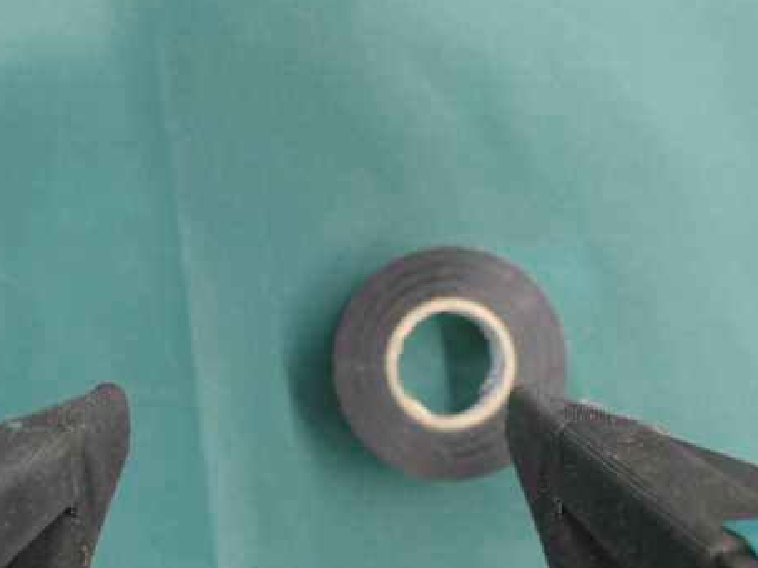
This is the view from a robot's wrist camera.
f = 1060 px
Looking through the camera, the black tape roll is about thirty centimetres away.
Looking through the camera, the green cloth @ x=63, y=188 is about thirty-two centimetres away.
Looking through the camera, the pale cardboard core is about thirty centimetres away.
Side to side, the width of the pale cardboard core is about four centimetres.
The distance of the pale cardboard core @ x=507, y=351 from the green cloth @ x=63, y=188 is about fourteen centimetres.
